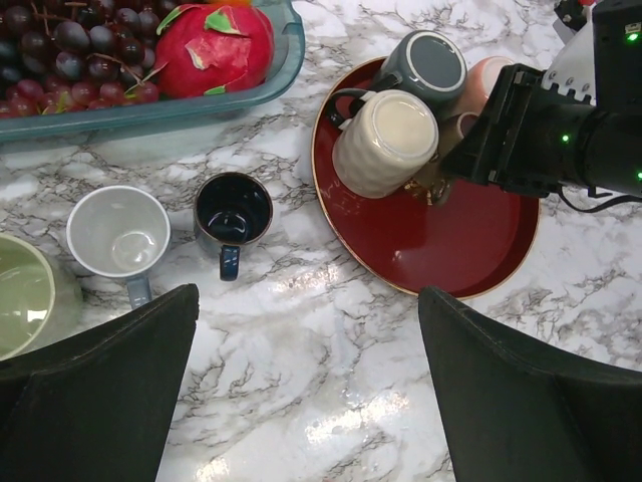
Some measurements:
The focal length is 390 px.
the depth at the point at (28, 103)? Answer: 320 millimeters
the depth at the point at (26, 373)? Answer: 69 millimeters
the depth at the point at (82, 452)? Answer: 80 millimeters
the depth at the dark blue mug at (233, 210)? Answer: 384 millimeters
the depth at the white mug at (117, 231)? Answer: 349 millimeters
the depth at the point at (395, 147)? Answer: 369 millimeters
